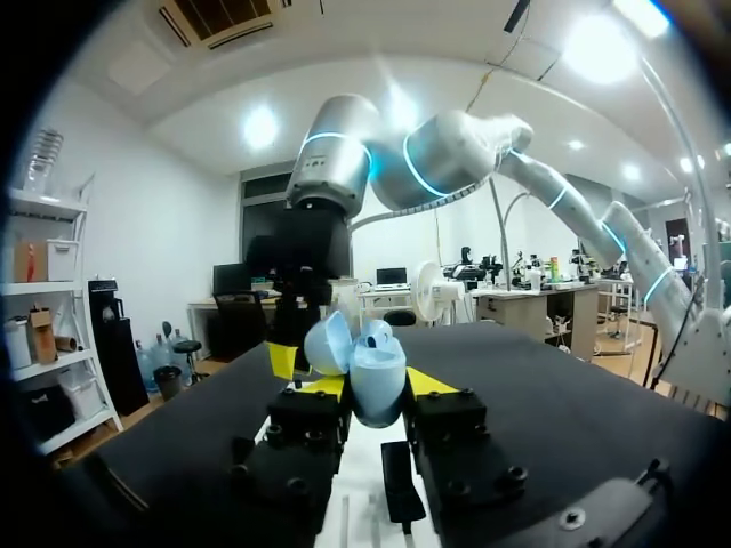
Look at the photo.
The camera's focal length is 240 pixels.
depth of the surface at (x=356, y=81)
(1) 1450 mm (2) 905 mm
1
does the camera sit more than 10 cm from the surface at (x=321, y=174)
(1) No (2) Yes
2
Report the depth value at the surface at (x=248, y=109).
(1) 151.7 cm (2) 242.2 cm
1
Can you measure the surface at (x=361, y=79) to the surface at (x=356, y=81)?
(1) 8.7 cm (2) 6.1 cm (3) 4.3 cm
3
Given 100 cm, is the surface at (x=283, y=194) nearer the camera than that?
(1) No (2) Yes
1
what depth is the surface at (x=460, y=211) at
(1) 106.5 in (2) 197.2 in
1
